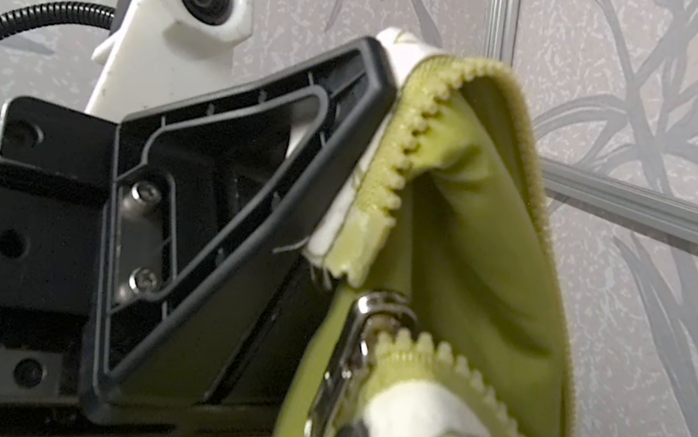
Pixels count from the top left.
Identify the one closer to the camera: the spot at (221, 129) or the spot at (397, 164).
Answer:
spot at (397, 164)
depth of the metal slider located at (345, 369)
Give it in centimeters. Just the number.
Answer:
10.5
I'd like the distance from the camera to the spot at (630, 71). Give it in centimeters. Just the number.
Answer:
64.3
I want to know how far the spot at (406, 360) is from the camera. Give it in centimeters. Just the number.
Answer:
9.8
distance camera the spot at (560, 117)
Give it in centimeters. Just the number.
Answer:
74.4
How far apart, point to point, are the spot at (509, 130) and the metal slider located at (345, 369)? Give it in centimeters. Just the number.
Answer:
5.2
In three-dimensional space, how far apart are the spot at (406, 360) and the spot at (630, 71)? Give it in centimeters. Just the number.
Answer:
65.5
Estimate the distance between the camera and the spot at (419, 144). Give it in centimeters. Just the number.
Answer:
10.1
